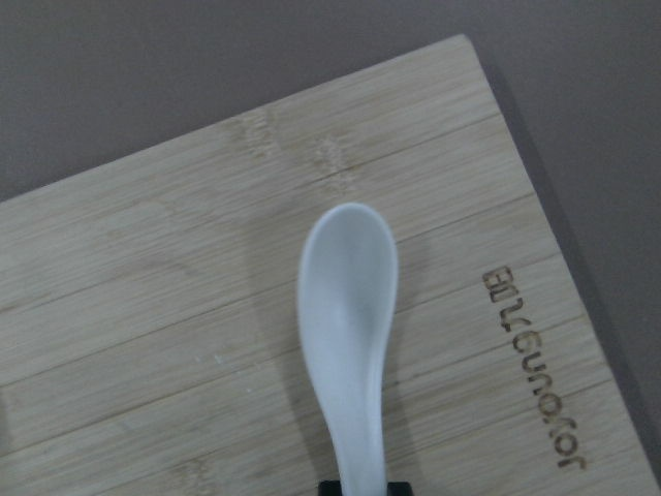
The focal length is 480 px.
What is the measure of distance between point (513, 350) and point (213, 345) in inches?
4.00

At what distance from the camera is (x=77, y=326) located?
0.546ft

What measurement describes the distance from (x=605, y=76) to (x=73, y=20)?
0.215 meters

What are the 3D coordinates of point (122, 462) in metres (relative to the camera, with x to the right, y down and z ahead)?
(-0.070, 0.071, 0.161)

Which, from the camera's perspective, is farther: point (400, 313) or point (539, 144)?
point (539, 144)

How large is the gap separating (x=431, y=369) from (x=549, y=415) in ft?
0.136

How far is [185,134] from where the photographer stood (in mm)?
173

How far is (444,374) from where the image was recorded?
161mm

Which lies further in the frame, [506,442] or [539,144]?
[539,144]

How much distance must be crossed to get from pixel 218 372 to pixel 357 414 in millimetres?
50

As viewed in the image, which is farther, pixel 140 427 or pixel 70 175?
pixel 70 175

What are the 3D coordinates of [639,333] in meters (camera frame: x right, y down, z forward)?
(0.114, 0.030, 0.177)

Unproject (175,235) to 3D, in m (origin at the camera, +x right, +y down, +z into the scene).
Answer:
(-0.055, -0.006, 0.169)

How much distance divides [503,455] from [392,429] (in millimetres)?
37

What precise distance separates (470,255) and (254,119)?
0.296ft

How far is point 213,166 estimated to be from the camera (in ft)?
0.563

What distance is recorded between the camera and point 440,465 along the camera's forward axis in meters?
0.158

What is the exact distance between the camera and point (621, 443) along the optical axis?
157 mm

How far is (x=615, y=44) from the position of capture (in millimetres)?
188

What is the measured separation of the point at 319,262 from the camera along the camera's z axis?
0.162 m

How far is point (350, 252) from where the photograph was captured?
162 mm
